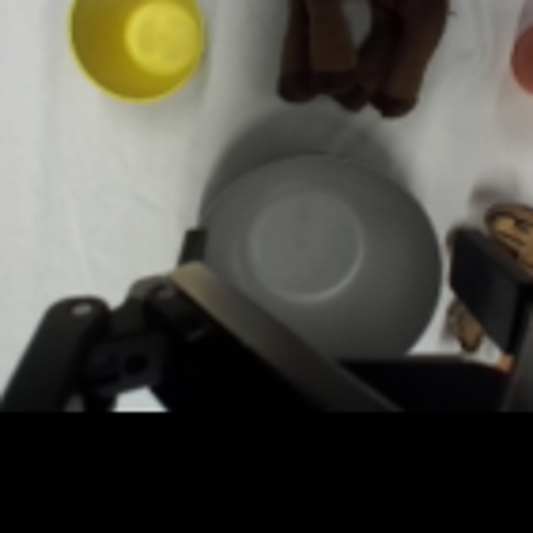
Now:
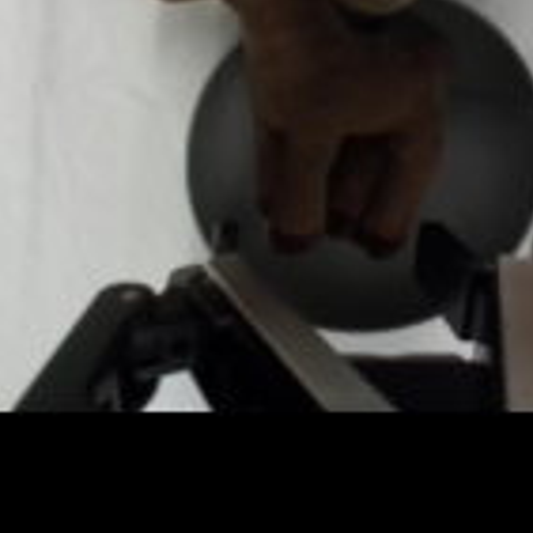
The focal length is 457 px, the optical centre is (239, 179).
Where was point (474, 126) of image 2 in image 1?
[398, 237]
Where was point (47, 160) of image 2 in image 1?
[74, 252]
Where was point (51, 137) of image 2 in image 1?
[77, 236]
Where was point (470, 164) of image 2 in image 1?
[396, 262]
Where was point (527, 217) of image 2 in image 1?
[431, 309]
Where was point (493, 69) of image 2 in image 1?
[406, 208]
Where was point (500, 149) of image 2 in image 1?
[415, 256]
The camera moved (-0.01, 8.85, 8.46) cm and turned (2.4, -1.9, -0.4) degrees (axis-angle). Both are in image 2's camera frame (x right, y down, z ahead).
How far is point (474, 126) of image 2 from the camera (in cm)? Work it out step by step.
Match in image 1: (398, 237)
Lens distortion: small
With the camera's turn undone = (398, 237) rotated by (-2.4, 1.9, 0.4) degrees = (416, 259)
Disparity in y = 259 - 126 = 133 px
Pixels from centre = 259 - 179 = 80 px
Depth = (focal length · move down - pixels from centre · move ahead) / disparity = (457 · 8.85 - 80 · 8.46) / 133 = (4044.45 - 676.8) / 133 = 3367.65 / 133 = 25.3 cm
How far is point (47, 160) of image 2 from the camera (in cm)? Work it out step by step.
Match in image 1: (74, 252)
Lens distortion: small
With the camera's turn undone = (74, 252) rotated by (-2.4, 1.9, 0.4) degrees = (89, 270)
Disparity in y = 270 - 160 = 110 px
Pixels from centre = 270 - 179 = 91 px
Depth = (focal length · move down - pixels from centre · move ahead) / disparity = (457 · 8.85 - 91 · 8.46) / 110 = (4044.45 - 769.86) / 110 = 3274.59 / 110 = 29.8 cm
